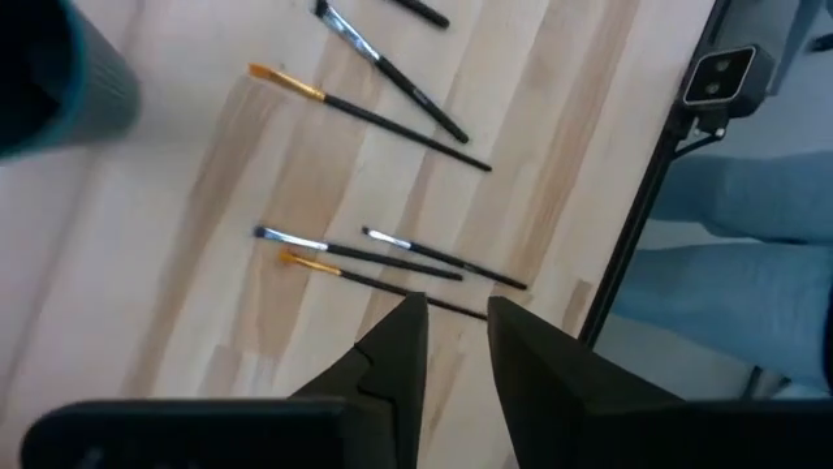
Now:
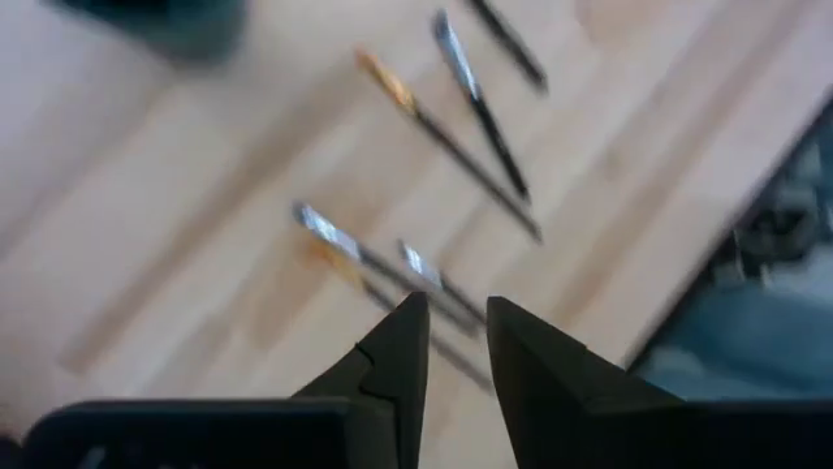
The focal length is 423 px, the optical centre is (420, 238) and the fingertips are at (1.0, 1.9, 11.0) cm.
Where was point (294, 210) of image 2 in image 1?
[255, 233]
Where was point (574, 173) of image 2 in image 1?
[504, 98]
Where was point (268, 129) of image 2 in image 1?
[202, 169]
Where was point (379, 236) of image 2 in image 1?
[339, 226]
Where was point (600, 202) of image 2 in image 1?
[540, 116]
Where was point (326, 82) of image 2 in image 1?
[235, 106]
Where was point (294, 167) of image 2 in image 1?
[240, 193]
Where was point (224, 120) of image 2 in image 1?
[159, 176]
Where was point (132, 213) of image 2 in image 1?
[117, 283]
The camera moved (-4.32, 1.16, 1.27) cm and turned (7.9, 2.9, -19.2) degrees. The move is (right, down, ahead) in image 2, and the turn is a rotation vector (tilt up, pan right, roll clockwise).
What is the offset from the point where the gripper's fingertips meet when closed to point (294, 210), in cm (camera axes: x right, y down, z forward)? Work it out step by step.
In image 1: (255, 233)
Lens distortion: small
With the camera's turn undone = (255, 233) rotated by (-7.9, -2.9, 19.2) degrees = (232, 232)
Disparity in x = 232 − 294 = -62 px
Pixels from centre = 232 − 420 = -188 px
Depth = (focal length × move right − pixels from centre × move ahead) ÷ disparity = (423 × (-4.32) − (-188) × 1.27) ÷ (-62) = (-1827.36 − (-238.76)) ÷ (-62) = -1588.6 ÷ (-62) = 25.6 cm
Right of the camera = (x − centre x) × depth ÷ focal length = (294 − 420) × 25.6 ÷ 423 = -7.6 cm
Down from the camera = (y − centre y) × depth ÷ focal length = (210 − 238) × 25.6 ÷ 423 = -1.7 cm
From the fingertips = (right, down, depth) − fingertips = (-7.6, -1.7, 25.6) − (1.0, 1.9, 11.0) = (-8.6, -3.6, 14.6) cm
Between the fingers? no
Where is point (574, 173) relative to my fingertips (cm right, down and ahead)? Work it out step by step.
In image 1: (504, 98)
Lens distortion: small
With the camera's turn undone = (504, 98) rotated by (-7.9, -2.9, 19.2) degrees = (510, 190)
Disparity in x = 510 − 574 = -64 px
Pixels from centre = 510 − 420 = 90 px
Depth = (focal length × move right − pixels from centre × move ahead) ÷ disparity = (423 × (-4.32) − 90 × 1.27) ÷ (-64) = (-1827.36 − 114.3) ÷ (-64) = -1941.66 ÷ (-64) = 30.3 cm
Right of the camera = (x − centre x) × depth ÷ focal length = (574 − 420) × 30.3 ÷ 423 = 11.0 cm
Down from the camera = (y − centre y) × depth ÷ focal length = (173 − 238) × 30.3 ÷ 423 = -4.7 cm
From the fingertips = (right, down, depth) − fingertips = (11.0, -4.7, 30.3) − (1.0, 1.9, 11.0) = (10.0, -6.6, 19.3) cm
Between the fingers? no
